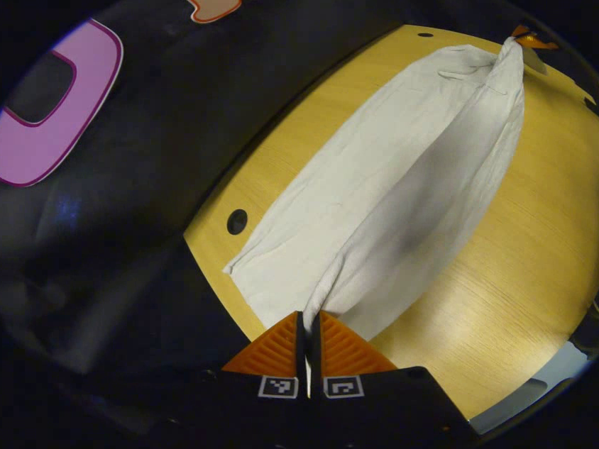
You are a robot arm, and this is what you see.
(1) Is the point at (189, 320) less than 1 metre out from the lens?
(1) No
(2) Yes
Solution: 2
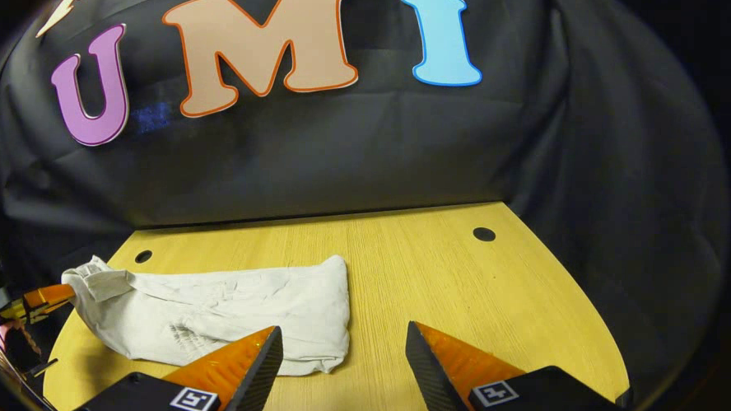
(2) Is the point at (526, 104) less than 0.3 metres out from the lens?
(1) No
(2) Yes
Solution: 1
